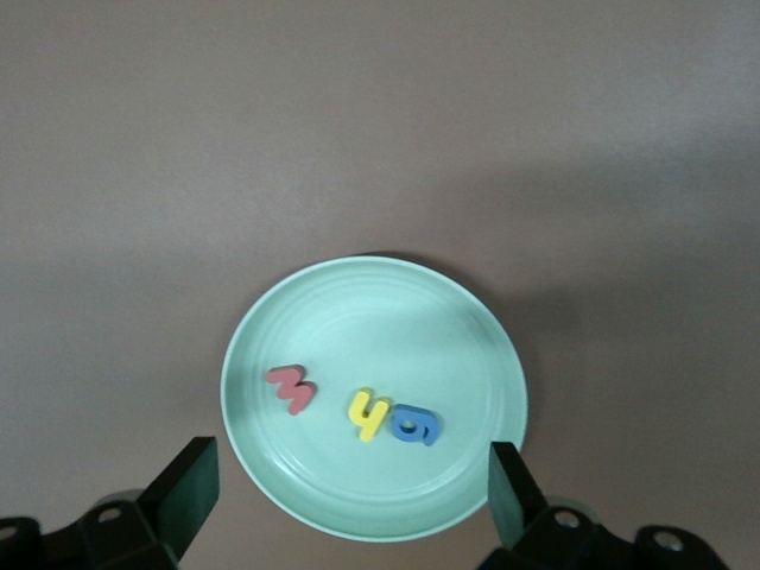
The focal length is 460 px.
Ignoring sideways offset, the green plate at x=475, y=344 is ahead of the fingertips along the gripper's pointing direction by 5.5 in.
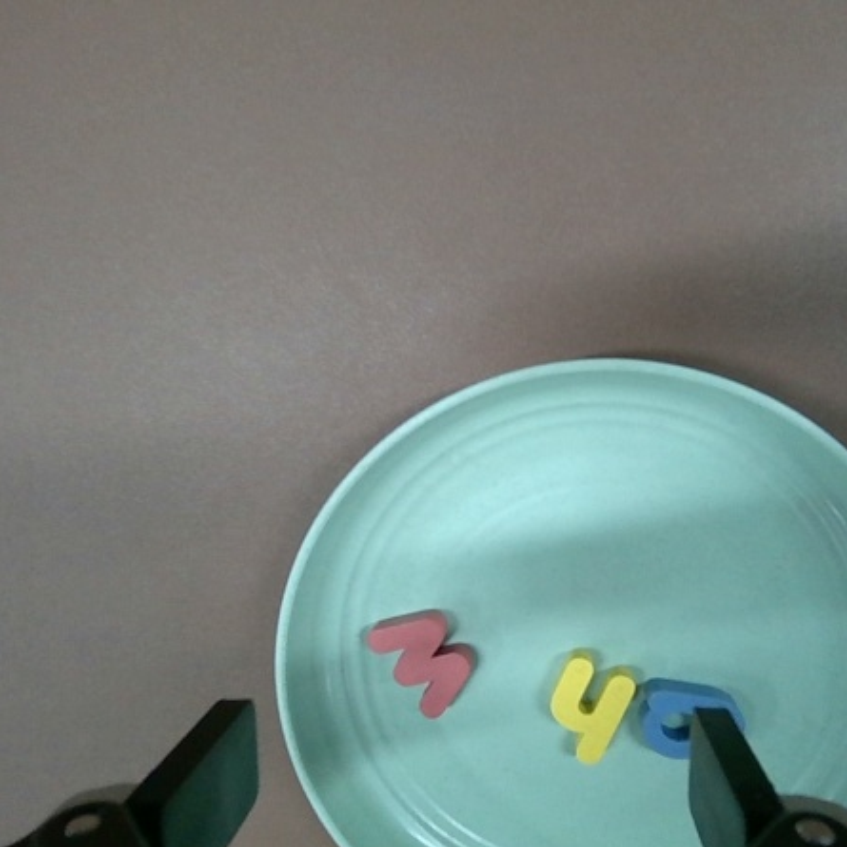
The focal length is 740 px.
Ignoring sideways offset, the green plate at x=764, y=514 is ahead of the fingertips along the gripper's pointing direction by 2.6 in.
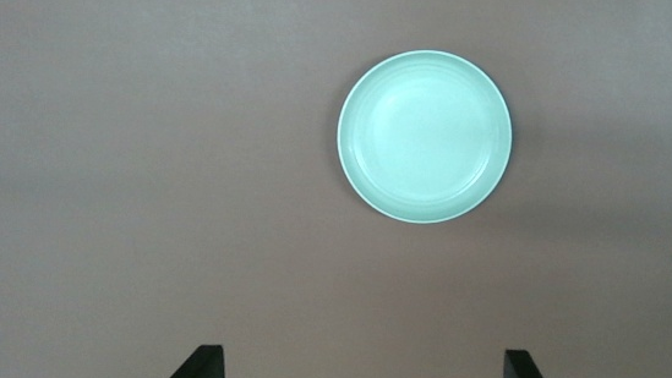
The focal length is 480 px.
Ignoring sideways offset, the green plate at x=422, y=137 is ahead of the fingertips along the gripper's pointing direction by 16.2 in.
